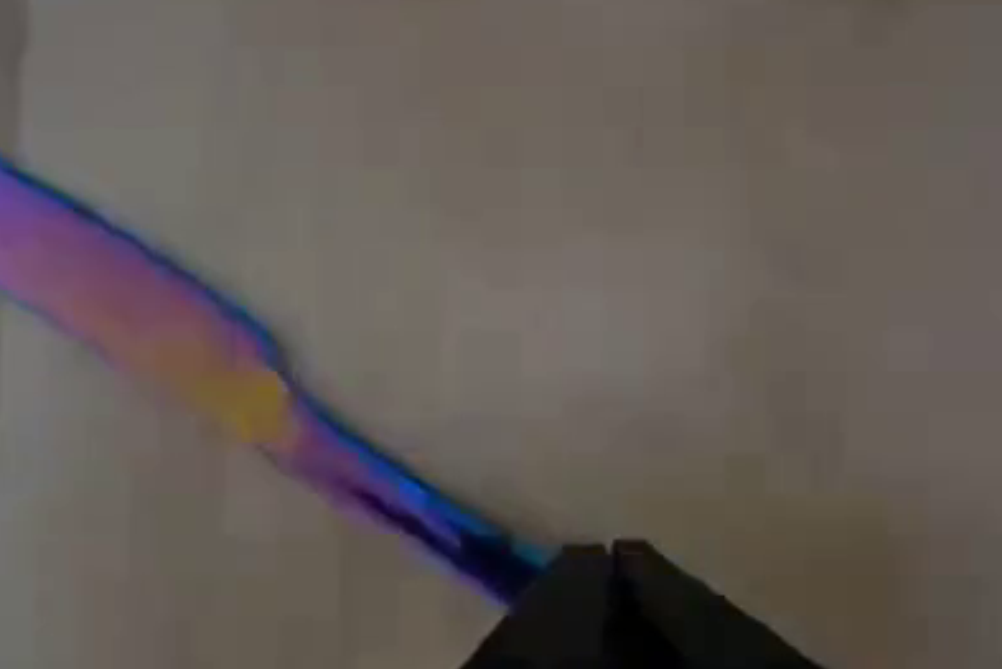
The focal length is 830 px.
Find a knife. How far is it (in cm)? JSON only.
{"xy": [115, 309], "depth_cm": 14.7}
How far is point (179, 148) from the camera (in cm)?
14.9
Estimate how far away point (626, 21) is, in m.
0.146
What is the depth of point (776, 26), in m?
0.145
